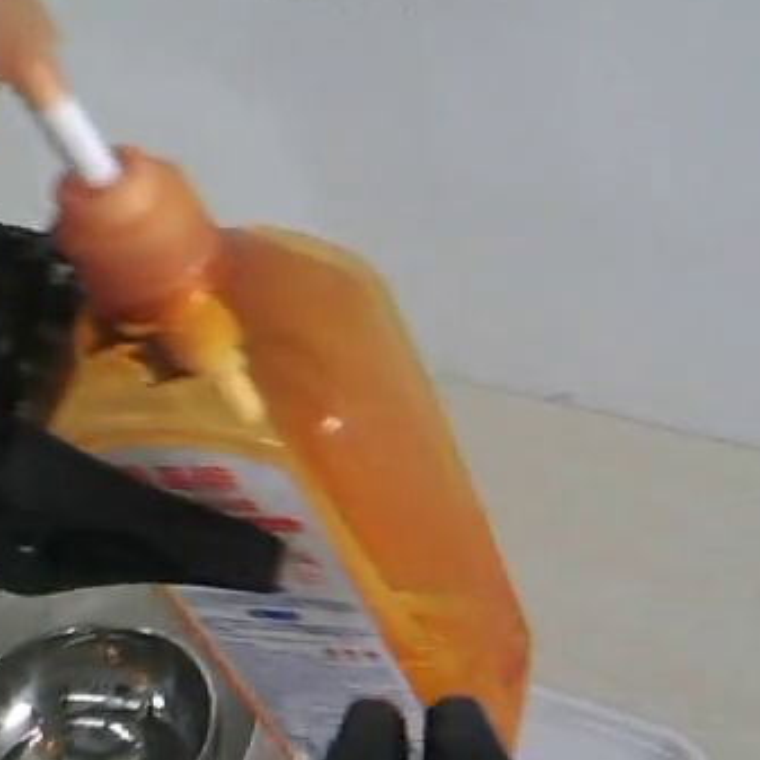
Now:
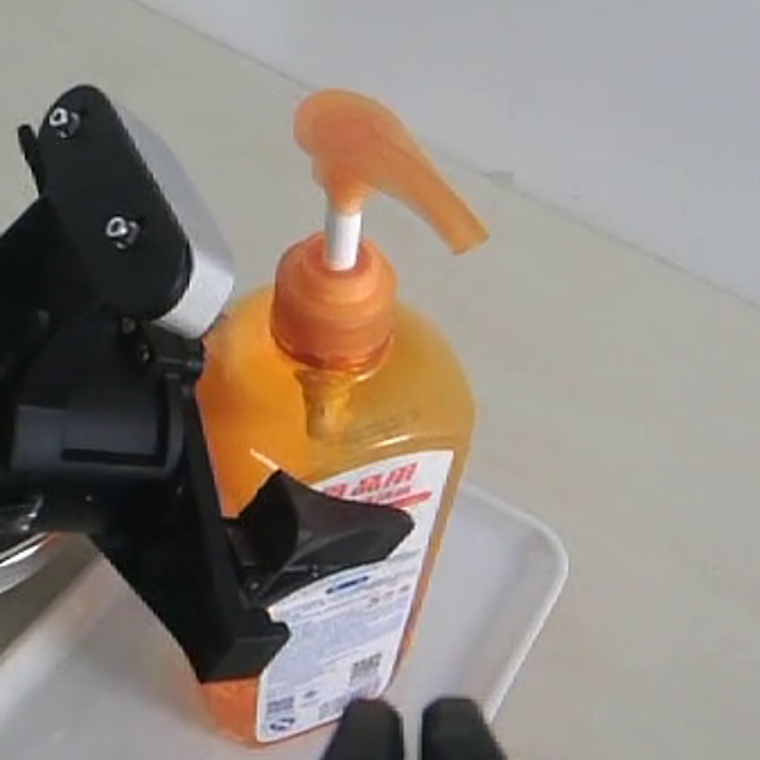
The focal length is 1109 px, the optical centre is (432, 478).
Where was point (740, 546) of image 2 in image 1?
out of view
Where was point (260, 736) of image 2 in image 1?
out of view
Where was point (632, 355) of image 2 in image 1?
[729, 547]
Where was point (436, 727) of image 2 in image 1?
on the gripper
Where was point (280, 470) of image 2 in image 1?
hidden
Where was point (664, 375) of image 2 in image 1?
out of view
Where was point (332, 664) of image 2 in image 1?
out of view
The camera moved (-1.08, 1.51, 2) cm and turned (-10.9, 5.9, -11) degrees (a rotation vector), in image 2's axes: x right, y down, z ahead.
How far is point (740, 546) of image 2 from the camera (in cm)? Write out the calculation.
Same point in image 1: out of view, so can't triangulate
Depth by eye ≈ 61.4 cm
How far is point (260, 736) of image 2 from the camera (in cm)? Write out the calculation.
Same point in image 1: out of view, so can't triangulate
Depth by eye ≈ 47.2 cm
